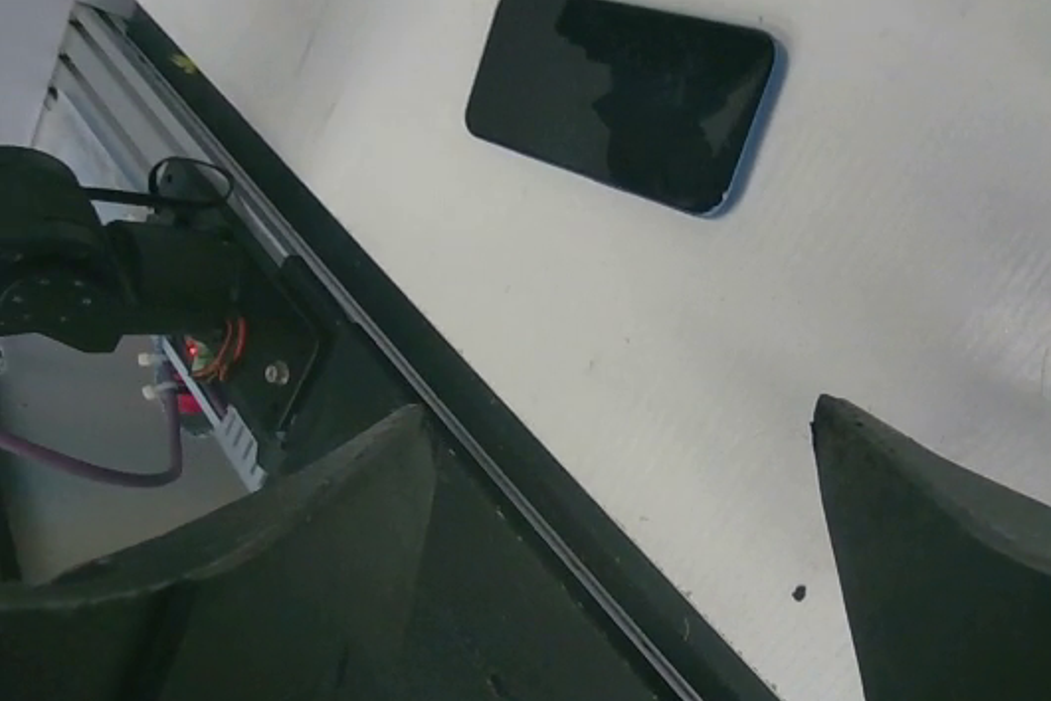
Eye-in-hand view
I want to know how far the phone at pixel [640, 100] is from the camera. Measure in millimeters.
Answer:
Roughly 304 mm from the viewpoint.
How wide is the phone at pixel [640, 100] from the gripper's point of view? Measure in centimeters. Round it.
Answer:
Roughly 7 cm.
